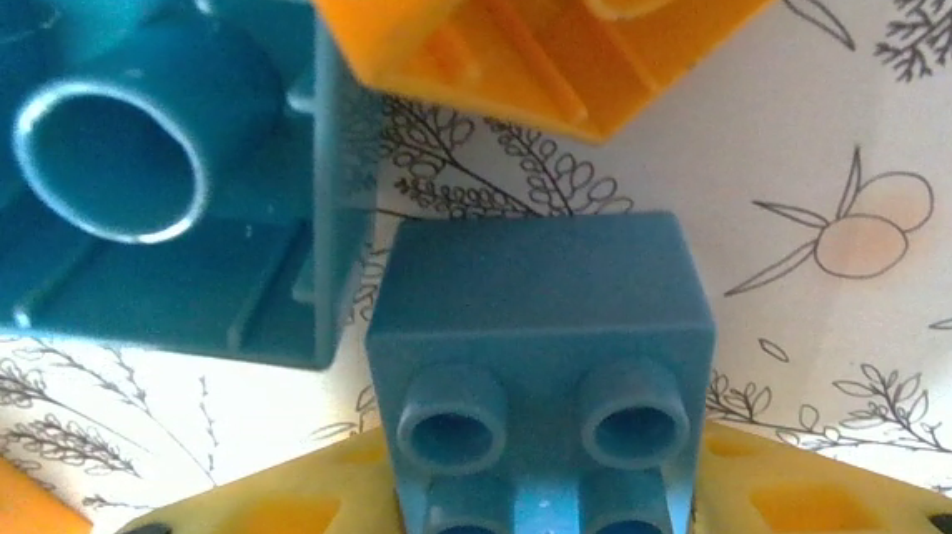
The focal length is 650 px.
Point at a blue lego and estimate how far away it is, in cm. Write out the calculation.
Position in the image: (541, 350)
Edge pixels: (380, 406), (703, 406)
Apparent size = 703 − 380 = 323 px
Real size ≈ 3.2 cm
Distance = focal length × real size ÷ apparent size = 650 × 3.2 ÷ 323 = 6.4 cm
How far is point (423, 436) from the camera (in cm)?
6.2
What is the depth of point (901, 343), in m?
0.084
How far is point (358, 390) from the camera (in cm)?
8.7
